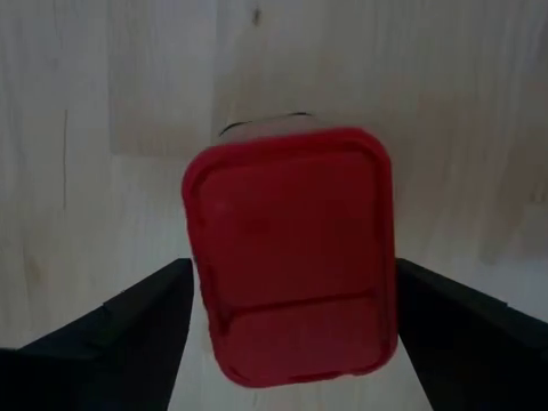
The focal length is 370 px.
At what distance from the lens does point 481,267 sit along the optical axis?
18.2 cm

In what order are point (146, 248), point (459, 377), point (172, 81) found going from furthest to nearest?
point (146, 248) > point (172, 81) > point (459, 377)

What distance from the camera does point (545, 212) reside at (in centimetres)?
17.6

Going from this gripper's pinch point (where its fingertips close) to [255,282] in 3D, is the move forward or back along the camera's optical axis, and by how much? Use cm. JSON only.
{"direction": "back", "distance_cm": 2.4}

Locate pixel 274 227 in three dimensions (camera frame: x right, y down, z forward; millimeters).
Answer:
(0, 5, 82)

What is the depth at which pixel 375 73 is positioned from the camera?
6.04 inches

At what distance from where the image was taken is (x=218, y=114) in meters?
0.155

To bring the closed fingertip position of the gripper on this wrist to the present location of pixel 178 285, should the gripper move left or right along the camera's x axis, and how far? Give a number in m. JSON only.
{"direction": "left", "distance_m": 0.027}

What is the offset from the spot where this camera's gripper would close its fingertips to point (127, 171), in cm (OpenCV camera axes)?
(-6.9, -3.3, 5.0)

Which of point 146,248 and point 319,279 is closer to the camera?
point 319,279

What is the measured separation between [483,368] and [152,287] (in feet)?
0.220

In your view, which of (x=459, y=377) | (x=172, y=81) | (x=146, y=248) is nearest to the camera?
(x=459, y=377)

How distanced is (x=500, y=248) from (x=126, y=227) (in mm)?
176

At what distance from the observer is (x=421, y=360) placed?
0.089 metres

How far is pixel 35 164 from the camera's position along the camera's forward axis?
0.156m

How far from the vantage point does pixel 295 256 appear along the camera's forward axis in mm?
85

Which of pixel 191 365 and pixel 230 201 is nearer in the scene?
pixel 230 201

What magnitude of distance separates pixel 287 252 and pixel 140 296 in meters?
0.033

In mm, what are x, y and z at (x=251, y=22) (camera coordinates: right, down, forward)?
(-9, -72, 145)

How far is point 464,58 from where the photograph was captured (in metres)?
0.154

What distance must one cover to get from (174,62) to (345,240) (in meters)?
0.107

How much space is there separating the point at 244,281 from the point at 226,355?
2.1cm

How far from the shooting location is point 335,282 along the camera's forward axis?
0.087 m

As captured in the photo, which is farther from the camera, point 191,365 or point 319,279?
point 191,365

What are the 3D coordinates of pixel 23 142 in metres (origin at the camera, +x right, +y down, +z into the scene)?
(-0.108, -0.027, 0.153)

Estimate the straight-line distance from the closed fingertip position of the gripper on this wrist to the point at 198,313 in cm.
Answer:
9.0

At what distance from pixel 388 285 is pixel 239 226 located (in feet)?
0.126
